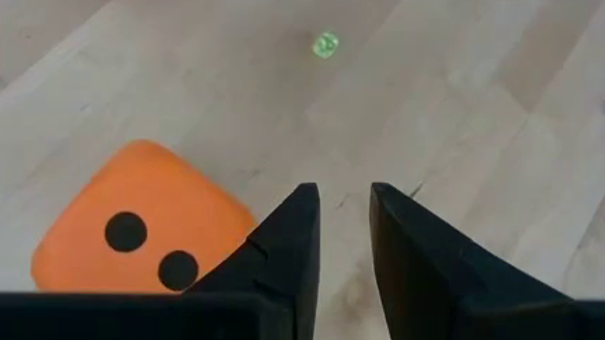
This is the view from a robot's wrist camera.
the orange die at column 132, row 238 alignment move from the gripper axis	8.1 centimetres to the left, 5.7 centimetres down.
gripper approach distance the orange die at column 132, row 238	7.0 centimetres.
